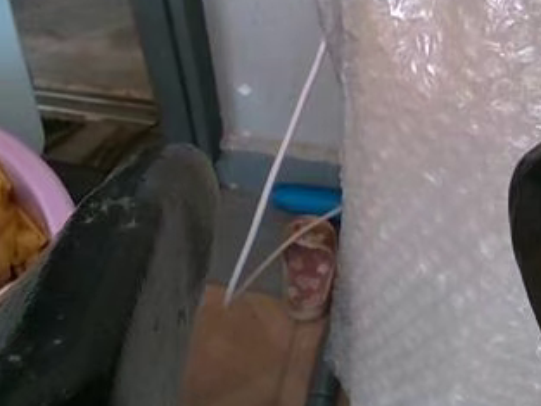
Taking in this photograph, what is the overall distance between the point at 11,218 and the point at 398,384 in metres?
0.232

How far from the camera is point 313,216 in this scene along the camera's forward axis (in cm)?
102.5

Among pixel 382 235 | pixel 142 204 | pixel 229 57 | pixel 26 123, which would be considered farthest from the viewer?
pixel 229 57

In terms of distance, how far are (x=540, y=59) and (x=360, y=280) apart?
16.6cm

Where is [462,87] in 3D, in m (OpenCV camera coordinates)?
(0.061, -0.037, 0.218)

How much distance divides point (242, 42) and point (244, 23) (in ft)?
0.095

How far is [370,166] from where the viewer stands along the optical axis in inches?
10.95

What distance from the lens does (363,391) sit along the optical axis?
1.330 ft

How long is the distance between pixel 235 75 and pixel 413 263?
0.727m

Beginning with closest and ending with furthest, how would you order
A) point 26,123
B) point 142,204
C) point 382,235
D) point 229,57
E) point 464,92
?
point 142,204, point 464,92, point 382,235, point 26,123, point 229,57

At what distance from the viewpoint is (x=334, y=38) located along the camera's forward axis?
0.268m

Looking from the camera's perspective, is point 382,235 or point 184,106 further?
point 184,106

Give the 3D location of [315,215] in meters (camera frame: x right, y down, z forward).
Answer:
(0.067, 0.016, 1.036)

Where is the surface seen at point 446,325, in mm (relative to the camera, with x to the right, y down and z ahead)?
(76, 53, 304)

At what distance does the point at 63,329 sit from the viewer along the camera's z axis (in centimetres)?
6.3

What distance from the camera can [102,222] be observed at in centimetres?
7.5

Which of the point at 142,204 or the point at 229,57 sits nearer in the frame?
the point at 142,204

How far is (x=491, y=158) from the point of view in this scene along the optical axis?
9.03 inches

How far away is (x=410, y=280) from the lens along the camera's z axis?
0.989ft

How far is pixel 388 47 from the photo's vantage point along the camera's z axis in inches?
9.02

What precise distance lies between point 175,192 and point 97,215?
13 millimetres

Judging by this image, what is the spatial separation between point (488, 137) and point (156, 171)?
16.1 cm
